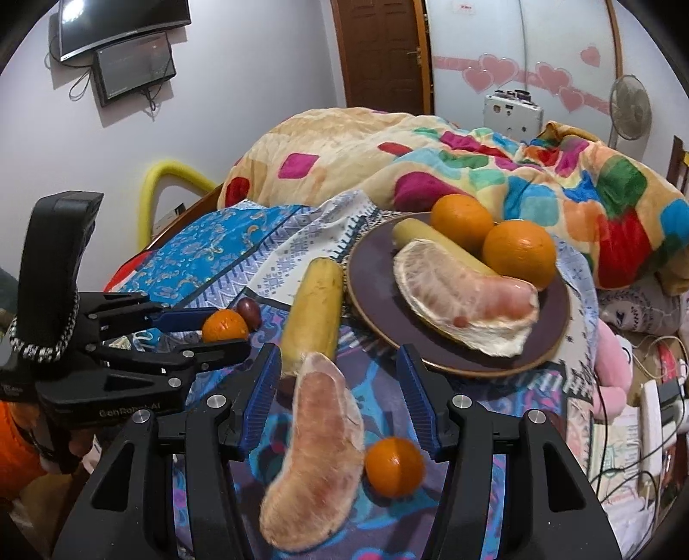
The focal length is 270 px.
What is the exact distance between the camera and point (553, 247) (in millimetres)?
156

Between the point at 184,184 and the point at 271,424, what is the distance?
142.4 cm

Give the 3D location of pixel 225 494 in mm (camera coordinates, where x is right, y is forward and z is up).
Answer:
(-25, 42, -47)

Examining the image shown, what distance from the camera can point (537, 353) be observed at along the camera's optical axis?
0.134 m

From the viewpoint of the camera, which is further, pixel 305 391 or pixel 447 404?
pixel 305 391

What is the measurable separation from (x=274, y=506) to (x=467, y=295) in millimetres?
155

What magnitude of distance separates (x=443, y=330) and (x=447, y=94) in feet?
6.605

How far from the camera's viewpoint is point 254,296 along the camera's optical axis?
0.234 metres

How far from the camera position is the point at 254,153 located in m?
0.675

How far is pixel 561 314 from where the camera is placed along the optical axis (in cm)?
15.1

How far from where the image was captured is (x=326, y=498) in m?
0.093

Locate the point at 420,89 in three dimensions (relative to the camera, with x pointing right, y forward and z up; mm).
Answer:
(764, 1873, 1799)

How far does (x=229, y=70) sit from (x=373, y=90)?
1.520 metres

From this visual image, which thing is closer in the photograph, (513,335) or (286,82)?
(513,335)

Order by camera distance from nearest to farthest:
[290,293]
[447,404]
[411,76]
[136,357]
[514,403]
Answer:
1. [447,404]
2. [136,357]
3. [514,403]
4. [290,293]
5. [411,76]

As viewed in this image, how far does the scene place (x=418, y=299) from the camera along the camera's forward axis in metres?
0.176

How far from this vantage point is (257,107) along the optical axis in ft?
4.783

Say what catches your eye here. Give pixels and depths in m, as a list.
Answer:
- mandarin (225, 325): 0.179 m
- peeled pomelo segment (318, 452): 0.107 m
- purple plate (370, 267): 0.223 m
